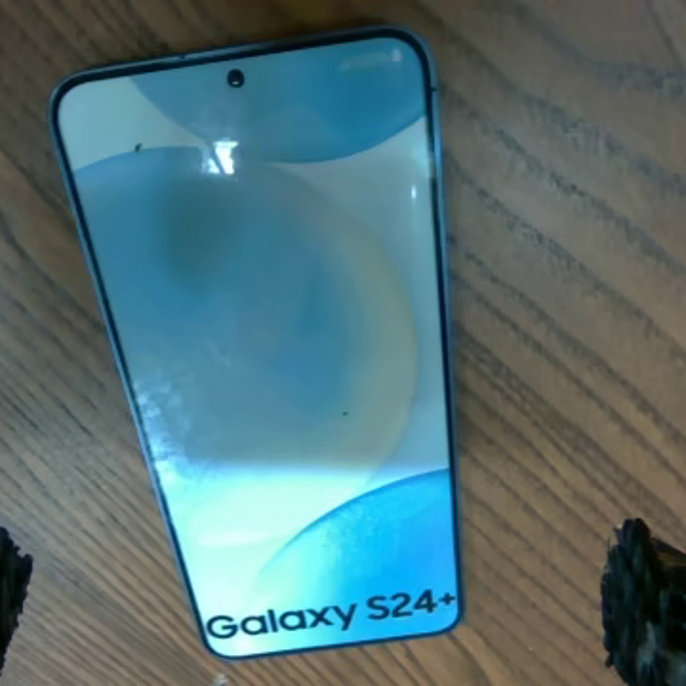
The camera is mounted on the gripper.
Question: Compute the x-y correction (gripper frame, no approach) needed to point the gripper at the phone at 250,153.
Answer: 1.3cm left / 5.3cm up

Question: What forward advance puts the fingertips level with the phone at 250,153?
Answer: 5.2cm

